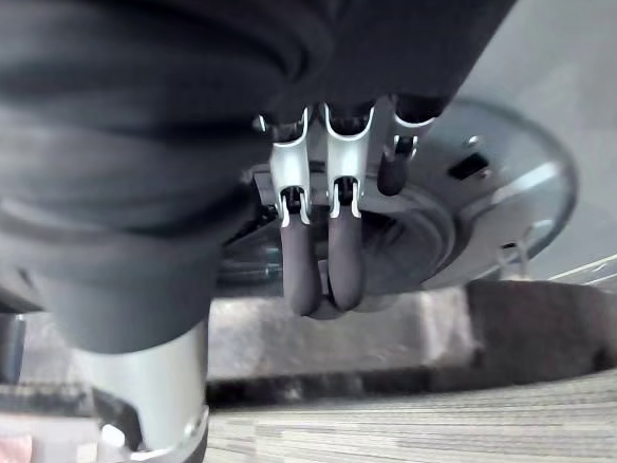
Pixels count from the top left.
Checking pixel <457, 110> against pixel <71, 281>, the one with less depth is pixel <71, 281>.
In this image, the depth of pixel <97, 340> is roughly 2.6 in.
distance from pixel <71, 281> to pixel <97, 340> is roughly 0.6 in
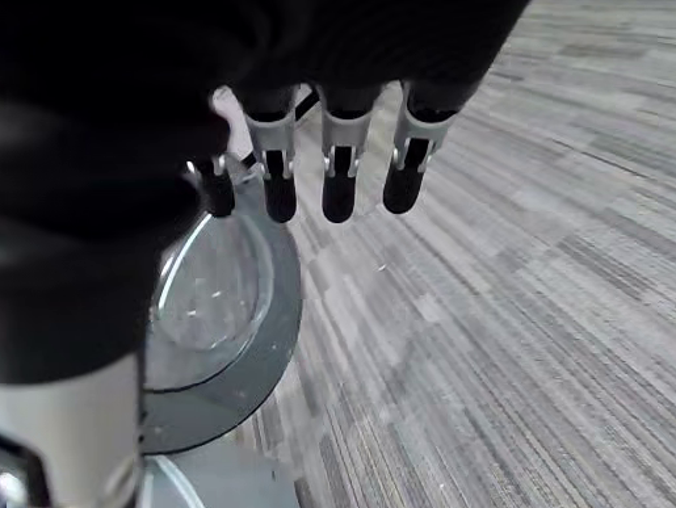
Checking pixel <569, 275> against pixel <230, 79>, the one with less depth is pixel <230, 79>.
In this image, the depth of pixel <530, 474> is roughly 18.8 in.
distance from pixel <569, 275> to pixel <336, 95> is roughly 23.9 in
